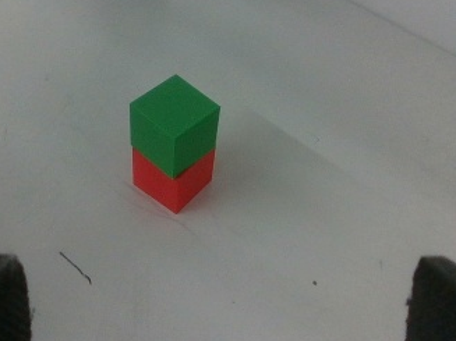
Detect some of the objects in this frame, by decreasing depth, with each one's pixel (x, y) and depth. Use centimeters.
red cube: [173, 194]; 52.5 cm
green cube: [175, 124]; 47.4 cm

